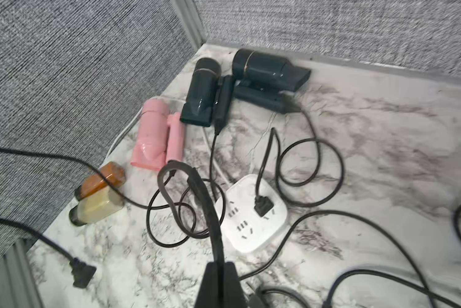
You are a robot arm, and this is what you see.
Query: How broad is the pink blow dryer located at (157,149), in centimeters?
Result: 10.0 centimeters
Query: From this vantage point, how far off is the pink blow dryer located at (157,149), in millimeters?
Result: 455 millimeters
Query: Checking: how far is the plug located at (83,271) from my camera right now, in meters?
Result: 0.415 meters
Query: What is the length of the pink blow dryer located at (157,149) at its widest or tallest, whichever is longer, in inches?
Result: 6.0 inches
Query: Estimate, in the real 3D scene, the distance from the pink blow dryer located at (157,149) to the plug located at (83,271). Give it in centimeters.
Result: 27.0 centimeters
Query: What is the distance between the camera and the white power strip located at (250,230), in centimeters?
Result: 31.4 centimeters
